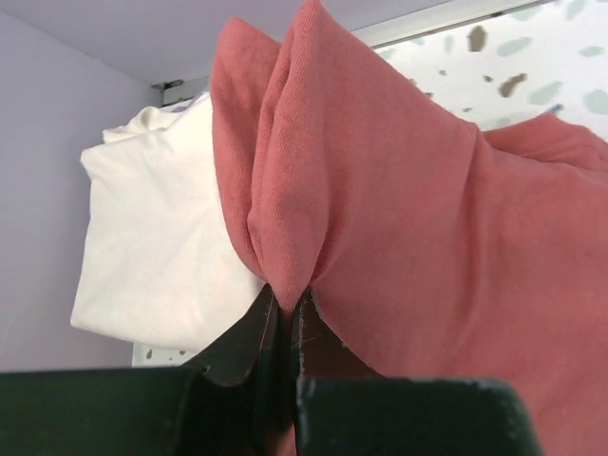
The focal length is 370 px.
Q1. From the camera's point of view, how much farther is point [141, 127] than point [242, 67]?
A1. ~264 millimeters

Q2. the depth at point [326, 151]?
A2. ~129 millimeters

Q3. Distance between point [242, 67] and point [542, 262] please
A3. ~186 millimeters

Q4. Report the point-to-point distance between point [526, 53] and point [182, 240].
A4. ~303 millimeters

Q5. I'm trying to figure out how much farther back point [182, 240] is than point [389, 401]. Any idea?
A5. ~292 millimeters

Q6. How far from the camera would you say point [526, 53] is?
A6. ~257 millimeters

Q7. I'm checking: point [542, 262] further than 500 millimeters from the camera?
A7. no

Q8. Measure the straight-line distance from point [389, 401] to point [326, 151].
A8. ~106 millimeters

